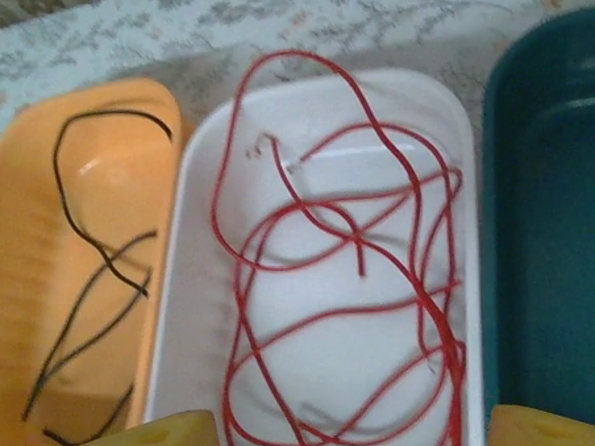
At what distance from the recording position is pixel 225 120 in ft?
1.00

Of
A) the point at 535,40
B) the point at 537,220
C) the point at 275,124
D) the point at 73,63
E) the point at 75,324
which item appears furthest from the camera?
the point at 73,63

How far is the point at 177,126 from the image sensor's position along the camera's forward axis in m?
0.31

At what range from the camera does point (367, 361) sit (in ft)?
0.93

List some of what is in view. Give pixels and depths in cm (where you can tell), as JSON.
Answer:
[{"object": "white tray", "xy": [174, 345], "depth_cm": 27.7}, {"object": "red cable", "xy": [340, 313]}, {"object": "thin black cable", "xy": [108, 259]}, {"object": "orange tray", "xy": [1, 320], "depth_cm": 36.3}]

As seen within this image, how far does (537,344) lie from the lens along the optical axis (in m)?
0.25

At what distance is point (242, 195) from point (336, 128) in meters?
0.07

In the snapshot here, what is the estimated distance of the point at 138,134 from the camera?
382 millimetres

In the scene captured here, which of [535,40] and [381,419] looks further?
[381,419]

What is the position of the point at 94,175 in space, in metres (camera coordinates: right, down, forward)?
(-0.155, -0.036, 0.412)

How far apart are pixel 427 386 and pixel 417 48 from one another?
0.22 meters

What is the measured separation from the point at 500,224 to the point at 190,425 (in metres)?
0.19

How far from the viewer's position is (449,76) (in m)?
0.32

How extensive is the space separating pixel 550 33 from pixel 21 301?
37.3 centimetres

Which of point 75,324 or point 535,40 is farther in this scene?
point 75,324

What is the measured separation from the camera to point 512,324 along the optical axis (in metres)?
0.25

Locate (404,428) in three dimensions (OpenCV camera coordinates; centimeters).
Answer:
(5.6, 10.7, 26.0)

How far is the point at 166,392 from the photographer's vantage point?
26.7cm
